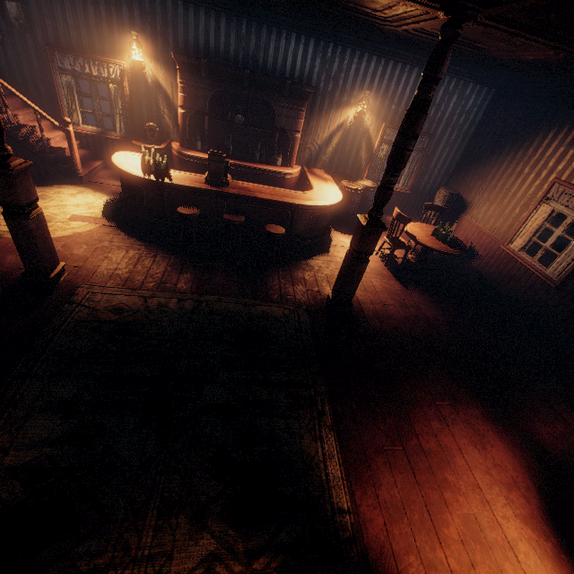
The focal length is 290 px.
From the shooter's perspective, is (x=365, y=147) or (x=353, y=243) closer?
(x=353, y=243)

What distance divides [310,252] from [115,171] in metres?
5.81

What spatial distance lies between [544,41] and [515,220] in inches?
167

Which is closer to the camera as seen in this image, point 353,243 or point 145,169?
point 353,243

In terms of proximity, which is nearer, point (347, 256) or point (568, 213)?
point (347, 256)

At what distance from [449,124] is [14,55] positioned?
1062cm

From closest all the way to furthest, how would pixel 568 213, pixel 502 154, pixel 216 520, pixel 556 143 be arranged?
pixel 216 520
pixel 568 213
pixel 556 143
pixel 502 154

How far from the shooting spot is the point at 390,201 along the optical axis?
918 centimetres

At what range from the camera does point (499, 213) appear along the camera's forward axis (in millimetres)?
7090

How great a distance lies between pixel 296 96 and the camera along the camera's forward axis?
6.86 meters

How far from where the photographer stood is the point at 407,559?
250cm

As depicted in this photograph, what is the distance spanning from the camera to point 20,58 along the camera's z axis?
6332mm

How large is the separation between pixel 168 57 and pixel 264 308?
6.34 metres

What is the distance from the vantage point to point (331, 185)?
7.36 meters

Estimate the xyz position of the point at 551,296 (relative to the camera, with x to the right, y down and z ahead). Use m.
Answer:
(5.27, 0.19, 5.72)

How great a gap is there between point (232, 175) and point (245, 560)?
734 cm

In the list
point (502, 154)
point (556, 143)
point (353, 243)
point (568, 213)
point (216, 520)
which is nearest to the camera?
point (216, 520)

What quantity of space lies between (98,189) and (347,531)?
310 inches

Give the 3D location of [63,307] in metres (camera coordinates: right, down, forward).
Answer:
(-3.00, 0.27, 3.85)

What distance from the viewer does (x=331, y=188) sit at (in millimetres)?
7148

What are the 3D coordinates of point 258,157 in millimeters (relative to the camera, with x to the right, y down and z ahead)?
(-751, -3443, 7625)

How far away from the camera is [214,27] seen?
20.7 feet

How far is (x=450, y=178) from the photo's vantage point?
8852 mm
